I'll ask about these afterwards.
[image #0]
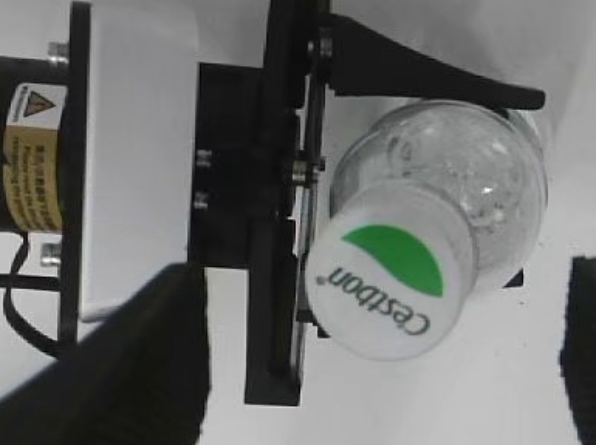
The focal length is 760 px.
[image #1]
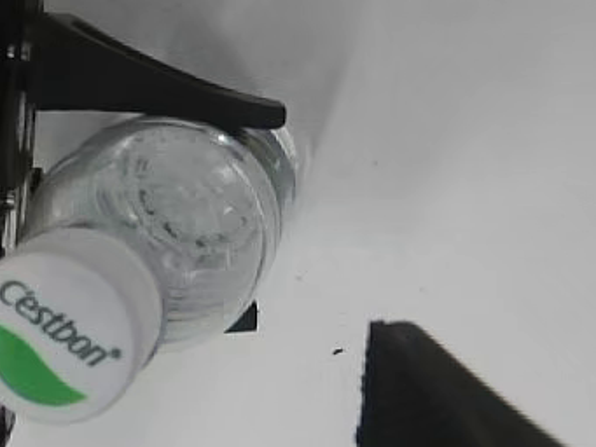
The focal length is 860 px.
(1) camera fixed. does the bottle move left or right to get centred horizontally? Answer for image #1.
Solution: Right.
